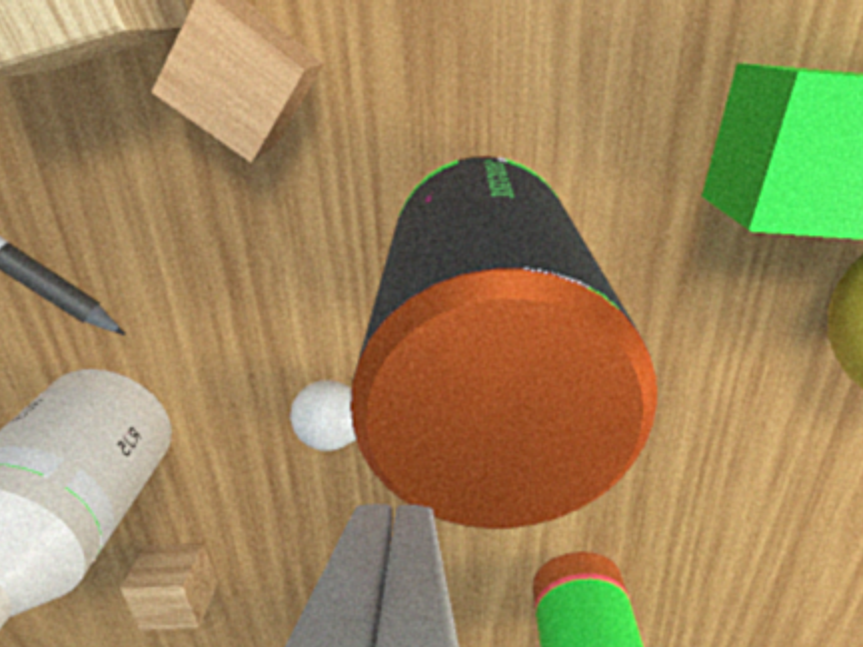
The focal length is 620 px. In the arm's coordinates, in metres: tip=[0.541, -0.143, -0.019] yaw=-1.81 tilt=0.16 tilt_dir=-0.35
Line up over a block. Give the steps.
Block: pixel (236, 74)
Going straight down, the gripper lands at: (402, 447)
Gap right in the image ~ -0.053 m
Gap up in the image ~ 0.063 m
Image right, in the arm's axes = (cos(yaw), sin(yaw)) = (cos(-1.81), sin(-1.81)) = (-0.237, -0.972)
Image up, in the arm's axes = (-sin(yaw), cos(yaw)) = (0.972, -0.237)
Move = gap right * image right + gap up * image up = -0.053 * (-0.237, -0.972) + 0.063 * (0.972, -0.237) = (0.074, 0.037) m
New position = tip + move = (0.541, -0.143) + (0.074, 0.037) = (0.615, -0.106) m
Length of the move = sqrt(0.074**2 + 0.037**2) = 0.083 m
Lined up before the move (within 0.02 m)? 0.083 >= 0.02, so no
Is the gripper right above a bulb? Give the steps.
Bulb: pixel (324, 416)
Going straight down, the gripper lands at: (402, 447)
Gap right in the image ~ -0.038 m
Gap up in the image ~ -0.057 m, ignoring height (the point only appears above the landing spot because of the viewpoint)
Image right, in the arm's axes = (cos(yaw), sin(yaw)) = (cos(-1.81), sin(-1.81)) = (-0.237, -0.972)
Image up, in the arm's axes = (-sin(yaw), cos(yaw)) = (0.972, -0.237)
Move = gap right * image right + gap up * image up = -0.038 * (-0.237, -0.972) + (-0.057) * (0.972, -0.237) = (-0.046, 0.050) m
New position = tip + move = (0.541, -0.143) + (-0.046, 0.050) = (0.495, -0.093) m
Length of the move = sqrt((-0.046)**2 + 0.050**2) = 0.068 m
Lined up (within 0.02 m)? 0.068 >= 0.02, so no
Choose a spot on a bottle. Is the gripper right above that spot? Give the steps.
Bottle: pixel (48, 498)
Going straight down, the gripper lands at: (402, 447)
Gap right in the image ~ -0.120 m
Gap up in the image ~ -0.061 m
Image right, in the arm's axes = (cos(yaw), sin(yaw)) = (cos(-1.81), sin(-1.81)) = (-0.237, -0.972)
Image up, in the arm's axes = (-sin(yaw), cos(yaw)) = (0.972, -0.237)
Move = gap right * image right + gap up * image up = -0.120 * (-0.237, -0.972) + (-0.061) * (0.972, -0.237) = (-0.031, 0.131) m
New position = tip + move = (0.541, -0.143) + (-0.031, 0.131) = (0.510, -0.012) m
Length of the move = sqrt((-0.031)**2 + 0.131**2) = 0.135 m
Lined up (within 0.02 m)? 0.135 >= 0.02, so no
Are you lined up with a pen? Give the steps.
Pen: pixel (30, 272)
Going straight down, the gripper lands at: (402, 447)
Gap right in the image ~ -0.144 m
Gap up in the image ~ -0.007 m, ignoring height (the point only appears above the landing spot because of the viewpoint)
Image right, in the arm's axes = (cos(yaw), sin(yaw)) = (cos(-1.81), sin(-1.81)) = (-0.237, -0.972)
Image up, in the arm's axes = (-sin(yaw), cos(yaw)) = (0.972, -0.237)
Move = gap right * image right + gap up * image up = -0.144 * (-0.237, -0.972) + (-0.007) * (0.972, -0.237) = (0.027, 0.142) m
New position = tip + move = (0.541, -0.143) + (0.027, 0.142) = (0.568, -0.001) m
Length of the move = sqrt(0.027**2 + 0.142**2) = 0.145 m
Lined up (within 0.02 m)? 0.145 >= 0.02, so no
